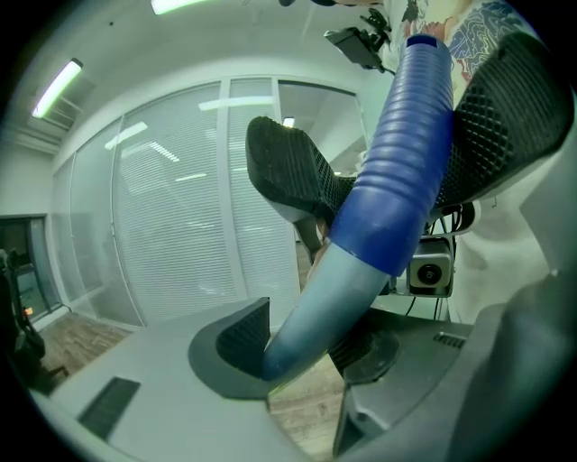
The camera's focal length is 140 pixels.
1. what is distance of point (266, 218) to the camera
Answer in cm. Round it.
Maybe 108 cm.
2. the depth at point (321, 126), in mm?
About 2982 mm.
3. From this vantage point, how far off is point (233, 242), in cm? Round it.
Roughly 104 cm from the viewpoint.
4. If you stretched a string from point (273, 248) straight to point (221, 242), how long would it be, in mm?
I'd say 430 mm.
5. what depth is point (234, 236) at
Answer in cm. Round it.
I'd say 104 cm.
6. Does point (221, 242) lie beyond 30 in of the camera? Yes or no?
Yes.
